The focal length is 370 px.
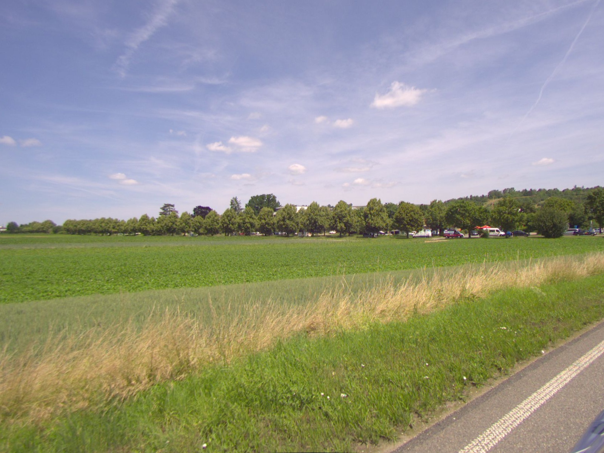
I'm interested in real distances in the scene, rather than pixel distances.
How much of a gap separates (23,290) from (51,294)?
5.61 feet

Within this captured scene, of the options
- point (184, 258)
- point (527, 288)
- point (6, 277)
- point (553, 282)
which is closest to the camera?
point (527, 288)

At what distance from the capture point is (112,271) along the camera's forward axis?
2466 centimetres

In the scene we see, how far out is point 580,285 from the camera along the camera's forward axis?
7.81m

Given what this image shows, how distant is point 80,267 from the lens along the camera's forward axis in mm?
25588

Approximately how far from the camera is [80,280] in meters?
19.7

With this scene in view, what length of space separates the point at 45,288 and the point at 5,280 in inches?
183

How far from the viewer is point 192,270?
2481cm

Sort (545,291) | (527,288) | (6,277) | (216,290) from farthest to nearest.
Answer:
(6,277)
(216,290)
(527,288)
(545,291)

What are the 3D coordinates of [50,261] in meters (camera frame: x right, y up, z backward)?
(-20.22, -2.70, -30.95)

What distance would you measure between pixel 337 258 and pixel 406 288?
20071 millimetres

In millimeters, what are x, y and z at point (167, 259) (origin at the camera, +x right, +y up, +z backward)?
(-11797, -2813, -33301)

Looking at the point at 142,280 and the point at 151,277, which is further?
the point at 151,277

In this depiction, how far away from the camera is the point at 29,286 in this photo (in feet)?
55.0

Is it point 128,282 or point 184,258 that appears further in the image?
point 184,258

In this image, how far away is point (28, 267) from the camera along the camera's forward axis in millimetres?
25454

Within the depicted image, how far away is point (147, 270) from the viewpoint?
80.7 feet

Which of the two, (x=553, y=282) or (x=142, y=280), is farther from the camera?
(x=142, y=280)

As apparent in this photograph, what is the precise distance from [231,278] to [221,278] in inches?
39.0

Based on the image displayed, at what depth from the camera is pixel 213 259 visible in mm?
32730

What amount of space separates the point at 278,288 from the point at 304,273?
8.11 m

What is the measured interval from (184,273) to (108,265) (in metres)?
8.06

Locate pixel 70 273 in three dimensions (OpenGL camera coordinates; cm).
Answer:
(-1360, -266, -2258)
